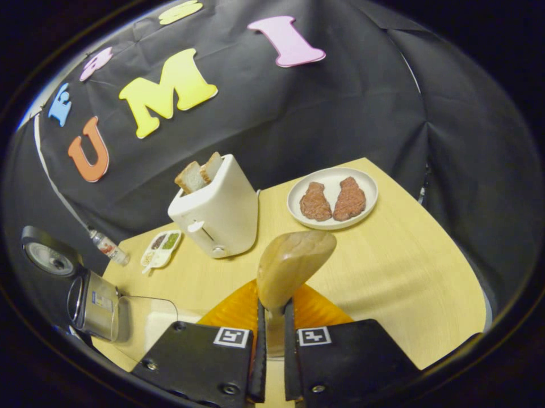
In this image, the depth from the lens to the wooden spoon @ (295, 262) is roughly 8.1 centimeters.
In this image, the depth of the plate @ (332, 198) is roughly 39.0 centimeters.
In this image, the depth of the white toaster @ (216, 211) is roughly 30.6 centimeters.
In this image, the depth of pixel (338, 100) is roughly 48.6 centimeters.
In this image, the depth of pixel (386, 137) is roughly 55.4 centimeters.
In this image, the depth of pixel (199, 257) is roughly 41.3 centimeters.
